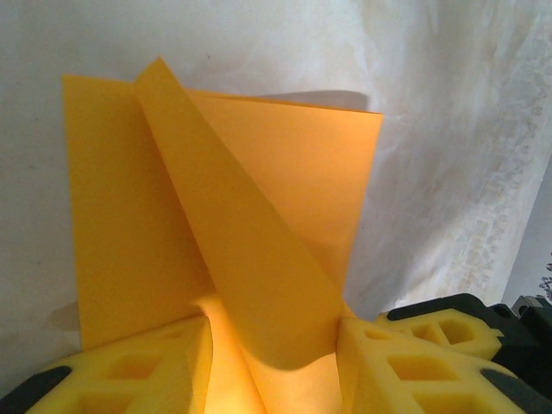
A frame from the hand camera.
| camera range to the spot at (446, 143) | 0.181 m |
| camera range to the spot at (330, 15) | 0.093 m |
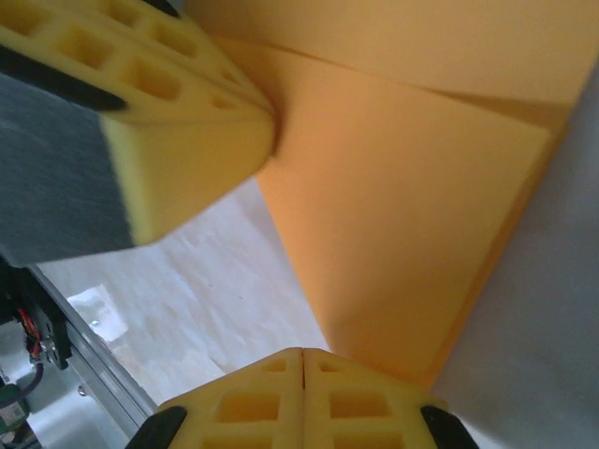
| camera range to the spot at (223, 202) | 0.119 m |
| camera range to the spot at (375, 346) | 0.091 m |
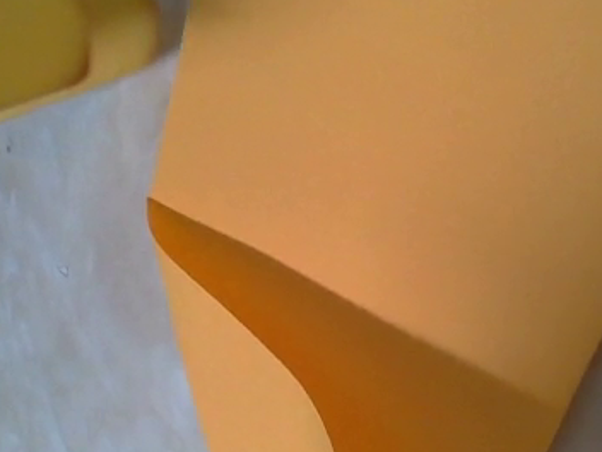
| camera range to the spot at (382, 213) | 0.114 m |
| camera range to the spot at (163, 360) | 0.170 m |
